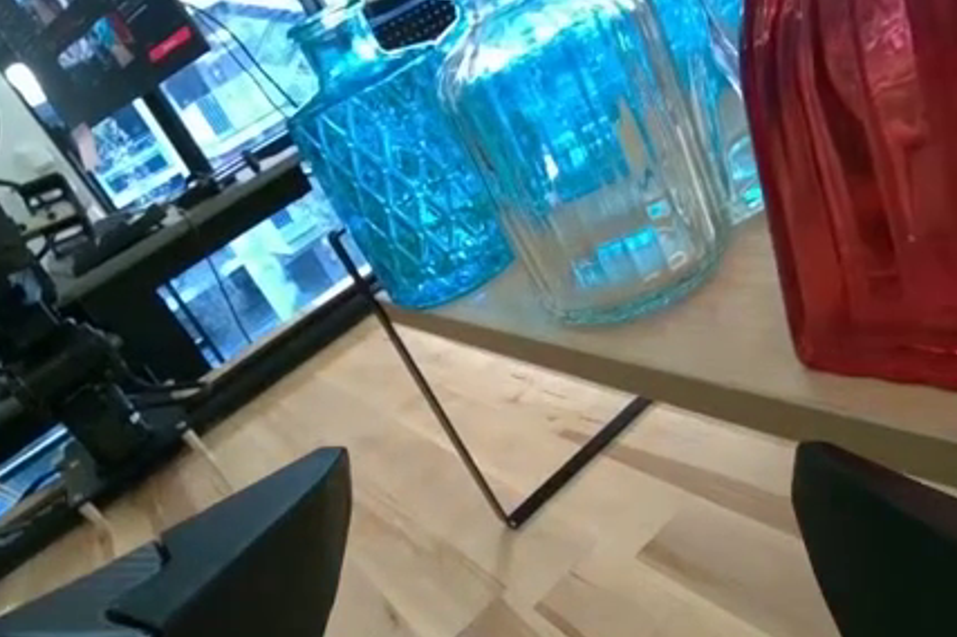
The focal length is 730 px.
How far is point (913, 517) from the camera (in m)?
0.079
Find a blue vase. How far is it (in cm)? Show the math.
Location: (379, 144)
Edge pixels: (335, 10), (441, 303)
Apparent span = sqrt((441 - 335)**2 + (303 - 10)**2) = 312 px
True span ~ 10.9 cm
Depth = focal length * true span / apparent span = 730 * 10.9 / 312 = 25.5 cm
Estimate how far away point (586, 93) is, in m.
0.177
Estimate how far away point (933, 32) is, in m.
0.101
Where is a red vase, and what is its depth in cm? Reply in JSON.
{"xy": [942, 95], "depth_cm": 10.4}
